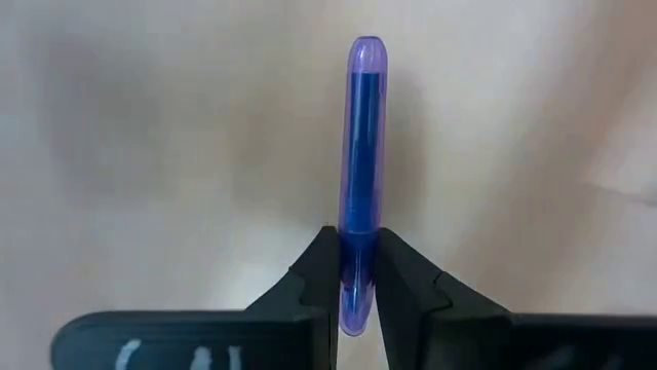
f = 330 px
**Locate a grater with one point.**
No grater in view, so I can't say.

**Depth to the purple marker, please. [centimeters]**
8.4 cm

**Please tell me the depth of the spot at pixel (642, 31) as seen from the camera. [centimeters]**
8.9 cm

